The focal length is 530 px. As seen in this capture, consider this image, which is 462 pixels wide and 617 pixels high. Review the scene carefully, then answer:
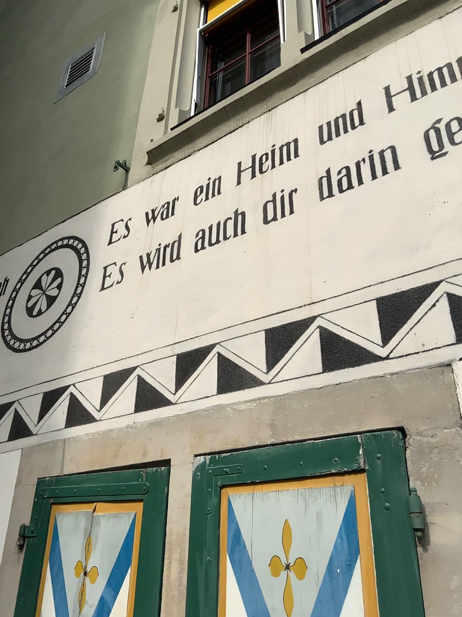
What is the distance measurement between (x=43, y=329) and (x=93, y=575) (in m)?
1.26

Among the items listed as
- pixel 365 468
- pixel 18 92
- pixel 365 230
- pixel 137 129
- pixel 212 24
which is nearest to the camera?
pixel 365 468

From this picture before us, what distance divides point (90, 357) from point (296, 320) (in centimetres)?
103

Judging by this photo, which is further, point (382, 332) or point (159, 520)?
point (159, 520)

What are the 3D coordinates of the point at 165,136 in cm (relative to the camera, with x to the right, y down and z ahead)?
(-34, -89, 272)

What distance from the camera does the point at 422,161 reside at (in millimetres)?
1718

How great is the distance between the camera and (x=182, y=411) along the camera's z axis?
1908 millimetres

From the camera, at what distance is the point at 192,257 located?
2.21m

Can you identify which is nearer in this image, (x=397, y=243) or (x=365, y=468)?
(x=365, y=468)

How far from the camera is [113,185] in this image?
9.45ft

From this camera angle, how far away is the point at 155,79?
305cm

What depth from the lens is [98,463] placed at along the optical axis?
206 cm

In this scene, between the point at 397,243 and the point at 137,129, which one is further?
the point at 137,129

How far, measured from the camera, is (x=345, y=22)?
2491 mm

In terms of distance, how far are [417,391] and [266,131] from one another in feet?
4.40

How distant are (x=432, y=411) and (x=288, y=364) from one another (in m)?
0.48

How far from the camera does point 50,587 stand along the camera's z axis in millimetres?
1927

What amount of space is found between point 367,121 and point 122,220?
4.23ft

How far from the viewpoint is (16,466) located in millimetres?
2324

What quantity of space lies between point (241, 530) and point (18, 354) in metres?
1.64

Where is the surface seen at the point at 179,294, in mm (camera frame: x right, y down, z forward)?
(-210, -55, 2165)

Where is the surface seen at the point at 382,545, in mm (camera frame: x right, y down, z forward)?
(383, 597, 1343)

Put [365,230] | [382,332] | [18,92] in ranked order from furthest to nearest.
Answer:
1. [18,92]
2. [365,230]
3. [382,332]
